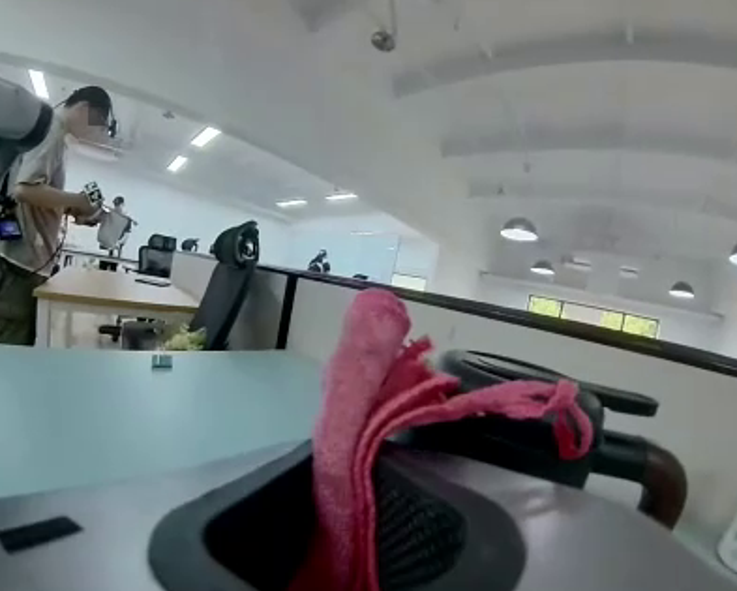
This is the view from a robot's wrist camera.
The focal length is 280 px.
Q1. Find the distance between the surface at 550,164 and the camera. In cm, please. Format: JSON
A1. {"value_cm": 378}

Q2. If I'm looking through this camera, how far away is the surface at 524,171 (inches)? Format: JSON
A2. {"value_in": 165}

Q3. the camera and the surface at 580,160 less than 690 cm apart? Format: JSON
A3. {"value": true}

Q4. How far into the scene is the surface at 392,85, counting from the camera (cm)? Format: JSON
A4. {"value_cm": 307}

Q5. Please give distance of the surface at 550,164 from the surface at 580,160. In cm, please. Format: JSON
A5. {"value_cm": 47}

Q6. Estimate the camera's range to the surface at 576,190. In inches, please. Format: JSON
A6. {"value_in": 163}

